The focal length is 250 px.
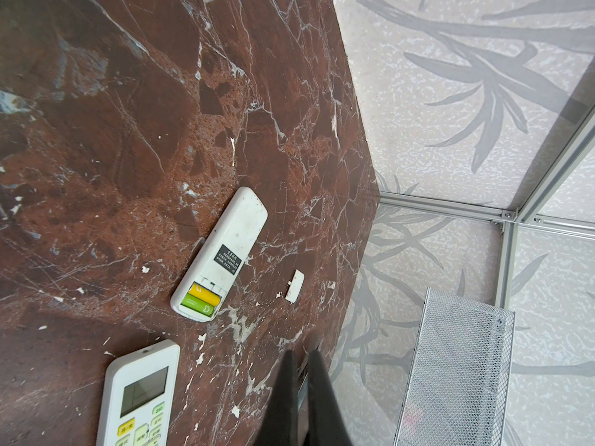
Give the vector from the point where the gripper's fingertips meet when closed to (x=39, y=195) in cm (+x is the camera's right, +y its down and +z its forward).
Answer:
(-15.2, -6.6, 5.6)

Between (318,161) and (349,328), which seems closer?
(318,161)

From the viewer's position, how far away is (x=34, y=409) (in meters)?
0.166

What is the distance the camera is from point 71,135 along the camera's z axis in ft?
0.515

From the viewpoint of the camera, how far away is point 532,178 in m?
0.564

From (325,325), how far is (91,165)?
551mm

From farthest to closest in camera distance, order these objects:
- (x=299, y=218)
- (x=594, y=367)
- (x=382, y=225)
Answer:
(x=382, y=225), (x=594, y=367), (x=299, y=218)

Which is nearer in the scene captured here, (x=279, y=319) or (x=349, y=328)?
(x=279, y=319)

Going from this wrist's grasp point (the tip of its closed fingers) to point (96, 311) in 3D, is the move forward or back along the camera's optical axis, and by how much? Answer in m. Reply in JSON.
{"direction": "forward", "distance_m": 0.091}

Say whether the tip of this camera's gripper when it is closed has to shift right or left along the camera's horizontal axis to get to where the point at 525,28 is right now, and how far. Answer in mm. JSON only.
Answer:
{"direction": "right", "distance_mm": 322}

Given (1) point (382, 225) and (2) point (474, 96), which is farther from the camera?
(1) point (382, 225)

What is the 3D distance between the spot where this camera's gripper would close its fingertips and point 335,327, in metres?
0.623

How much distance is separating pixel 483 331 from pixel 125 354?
2.368 feet

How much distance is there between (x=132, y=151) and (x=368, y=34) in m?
0.431

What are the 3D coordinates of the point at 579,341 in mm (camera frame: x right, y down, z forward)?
(647, 252, 553)

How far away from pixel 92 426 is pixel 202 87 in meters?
0.270

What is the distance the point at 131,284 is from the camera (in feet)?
0.665

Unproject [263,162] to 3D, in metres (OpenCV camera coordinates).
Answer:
(-0.042, -0.069, 0.308)

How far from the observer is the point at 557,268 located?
2.017 ft

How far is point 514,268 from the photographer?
651 mm

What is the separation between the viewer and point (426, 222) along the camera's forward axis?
0.790 m

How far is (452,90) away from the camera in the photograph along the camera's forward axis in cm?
46.3

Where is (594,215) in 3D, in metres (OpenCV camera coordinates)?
(0.717, -0.017, 0.581)

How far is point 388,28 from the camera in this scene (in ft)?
1.349

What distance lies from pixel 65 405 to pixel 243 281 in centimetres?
17.4

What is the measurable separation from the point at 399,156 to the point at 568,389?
619 mm

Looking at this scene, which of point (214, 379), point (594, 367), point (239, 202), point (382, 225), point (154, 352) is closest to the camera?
point (154, 352)
